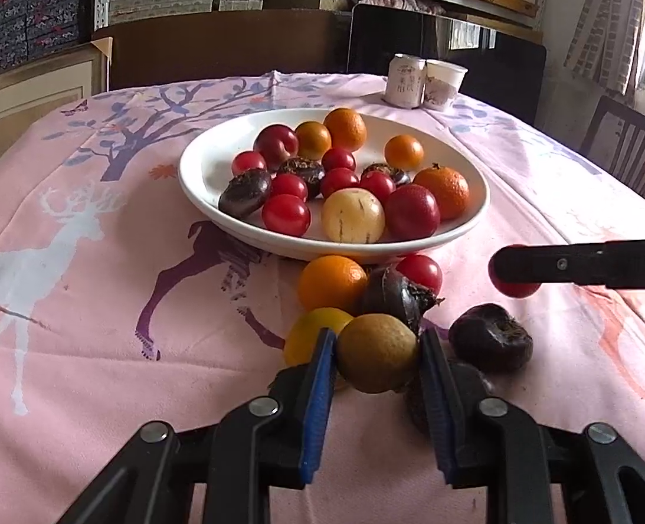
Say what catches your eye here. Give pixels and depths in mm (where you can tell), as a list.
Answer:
- white plate (205, 157): 297 mm
- pink deer-print cloth (58, 275)
- chair (633, 151): 679 mm
- yellow fruit (311, 331)
- can (406, 80): 541 mm
- paper cup (444, 85): 542 mm

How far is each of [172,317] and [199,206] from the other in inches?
2.73

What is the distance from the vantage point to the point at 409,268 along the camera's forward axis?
7.93 inches

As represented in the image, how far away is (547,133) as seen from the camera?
1410 mm

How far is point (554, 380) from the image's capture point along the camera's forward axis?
6.33 inches

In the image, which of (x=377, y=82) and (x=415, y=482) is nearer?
(x=415, y=482)

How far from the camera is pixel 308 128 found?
1.057ft

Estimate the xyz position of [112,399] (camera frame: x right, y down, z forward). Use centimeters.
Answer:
(-10.4, 6.6, 14.6)

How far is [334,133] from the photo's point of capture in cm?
33.7

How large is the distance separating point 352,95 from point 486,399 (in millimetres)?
610

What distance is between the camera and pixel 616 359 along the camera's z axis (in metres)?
0.17

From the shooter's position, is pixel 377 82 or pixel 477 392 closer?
pixel 477 392

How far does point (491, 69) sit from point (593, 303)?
4.764 ft

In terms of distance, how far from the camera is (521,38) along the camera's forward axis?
47.45 inches

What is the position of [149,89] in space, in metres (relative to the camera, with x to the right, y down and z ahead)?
(-0.335, -0.312, 0.570)

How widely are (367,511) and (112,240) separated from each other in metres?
0.24

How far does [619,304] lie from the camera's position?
0.20 metres
